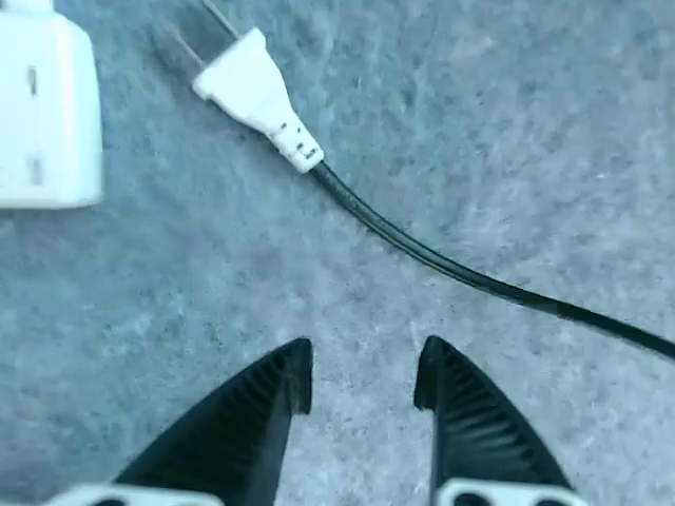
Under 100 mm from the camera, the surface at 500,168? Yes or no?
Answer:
no
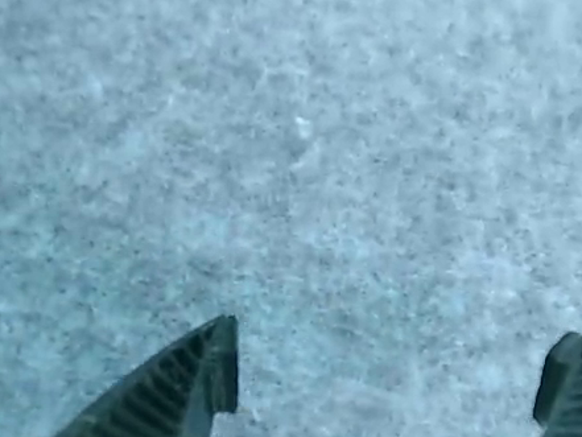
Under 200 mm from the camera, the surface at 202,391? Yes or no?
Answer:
yes
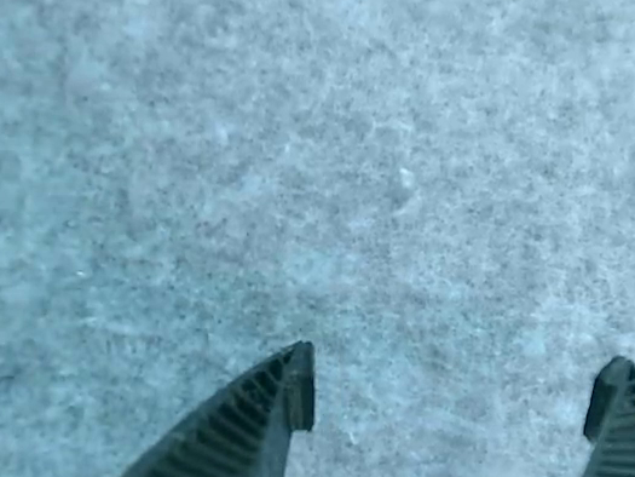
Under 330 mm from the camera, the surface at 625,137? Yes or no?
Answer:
yes
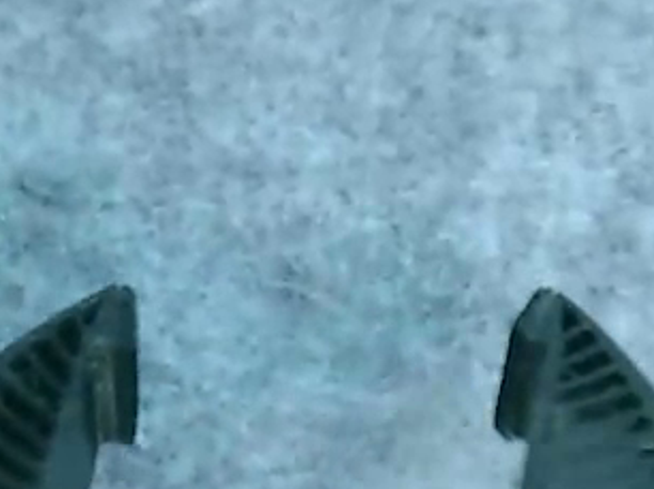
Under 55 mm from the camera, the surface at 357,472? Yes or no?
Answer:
no
